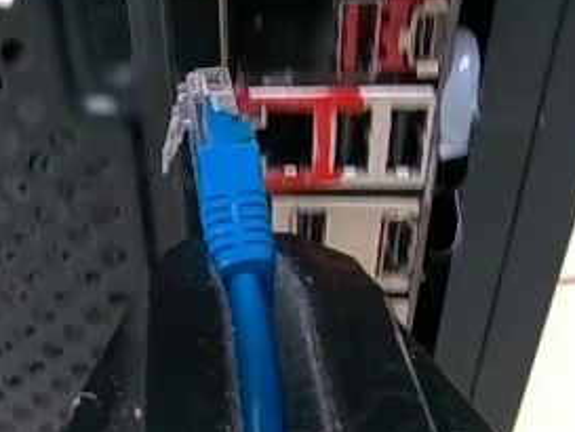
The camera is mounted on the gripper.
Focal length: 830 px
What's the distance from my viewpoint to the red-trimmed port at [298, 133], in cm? 14.2 cm.
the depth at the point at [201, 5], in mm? 125 mm.
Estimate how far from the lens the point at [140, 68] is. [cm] 13.0 cm.
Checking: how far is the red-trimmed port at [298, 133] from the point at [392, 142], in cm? 1.6 cm.
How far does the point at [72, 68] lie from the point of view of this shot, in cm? 12.9 cm.
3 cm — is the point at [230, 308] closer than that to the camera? No.
